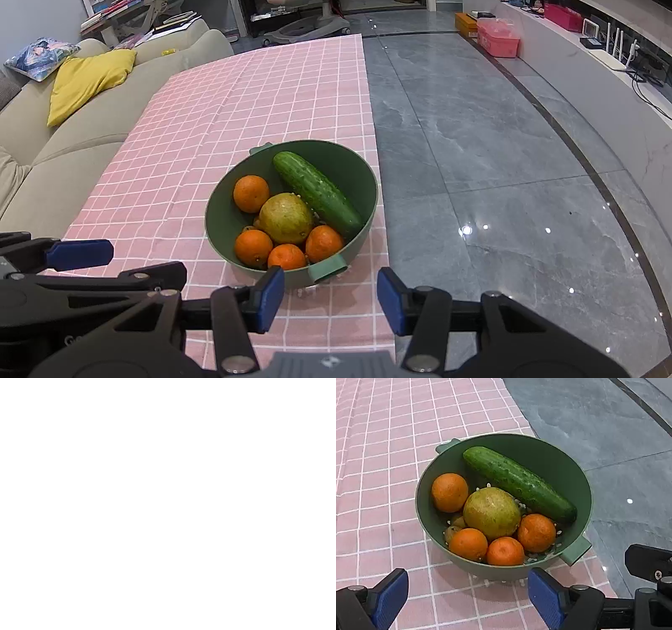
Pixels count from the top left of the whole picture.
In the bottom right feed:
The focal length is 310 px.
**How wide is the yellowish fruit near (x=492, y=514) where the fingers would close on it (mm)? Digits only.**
68

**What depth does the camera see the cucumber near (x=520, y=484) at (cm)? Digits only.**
35.9

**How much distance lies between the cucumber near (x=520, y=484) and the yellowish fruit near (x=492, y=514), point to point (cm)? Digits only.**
5.2

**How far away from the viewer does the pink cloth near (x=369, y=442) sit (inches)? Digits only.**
21.5

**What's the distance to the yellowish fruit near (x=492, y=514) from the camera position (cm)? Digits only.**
34.3

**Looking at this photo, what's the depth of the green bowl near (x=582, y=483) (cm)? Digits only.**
34.0

